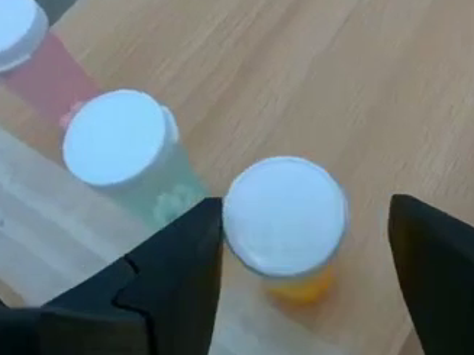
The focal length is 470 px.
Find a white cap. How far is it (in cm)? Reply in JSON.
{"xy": [265, 216], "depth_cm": 9.6}
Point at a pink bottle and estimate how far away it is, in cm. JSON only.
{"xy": [5, 39], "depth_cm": 13.6}
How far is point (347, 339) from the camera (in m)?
0.144
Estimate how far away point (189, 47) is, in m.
0.206
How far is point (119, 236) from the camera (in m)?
0.170
